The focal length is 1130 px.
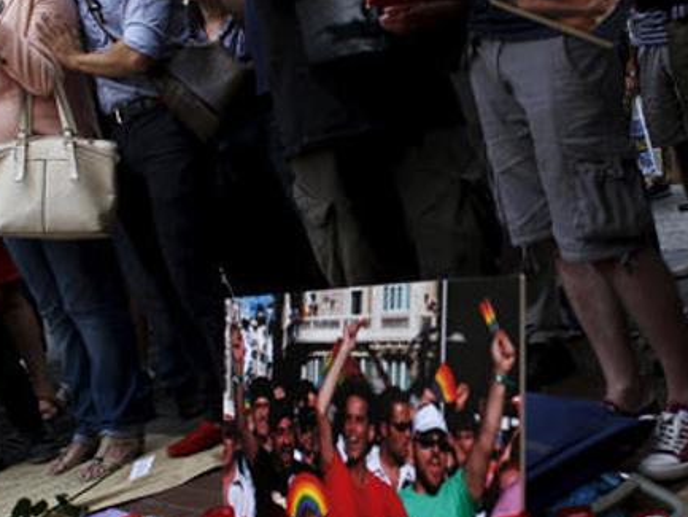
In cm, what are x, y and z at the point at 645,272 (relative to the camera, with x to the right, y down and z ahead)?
(69, 3, 253)

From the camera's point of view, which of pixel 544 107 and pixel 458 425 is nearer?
pixel 458 425

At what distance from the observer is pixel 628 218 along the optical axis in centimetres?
249

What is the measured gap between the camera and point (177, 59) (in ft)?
12.0

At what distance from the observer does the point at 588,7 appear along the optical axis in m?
2.08

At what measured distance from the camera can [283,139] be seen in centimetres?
310

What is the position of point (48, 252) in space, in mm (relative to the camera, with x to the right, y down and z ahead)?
(-1022, -22, 4043)

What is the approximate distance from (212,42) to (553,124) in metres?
1.63

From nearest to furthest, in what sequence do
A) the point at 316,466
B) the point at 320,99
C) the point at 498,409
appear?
the point at 498,409 < the point at 316,466 < the point at 320,99

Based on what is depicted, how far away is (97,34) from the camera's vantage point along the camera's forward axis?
3762mm

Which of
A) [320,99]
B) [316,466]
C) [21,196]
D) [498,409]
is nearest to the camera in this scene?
[498,409]

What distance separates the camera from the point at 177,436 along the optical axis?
420 cm

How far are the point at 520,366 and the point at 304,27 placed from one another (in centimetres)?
137

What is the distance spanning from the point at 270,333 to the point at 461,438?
0.62 metres

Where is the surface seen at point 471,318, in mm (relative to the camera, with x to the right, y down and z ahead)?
(222, 106, 1965)

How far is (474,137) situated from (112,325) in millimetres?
1576

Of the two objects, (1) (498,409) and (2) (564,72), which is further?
(2) (564,72)

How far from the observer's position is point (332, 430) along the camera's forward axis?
2218 millimetres

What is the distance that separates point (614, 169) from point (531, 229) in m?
0.36

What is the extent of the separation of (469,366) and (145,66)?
197cm

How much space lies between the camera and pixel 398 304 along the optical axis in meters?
2.11

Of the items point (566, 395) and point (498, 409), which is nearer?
point (498, 409)

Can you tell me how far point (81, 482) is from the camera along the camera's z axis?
3875mm
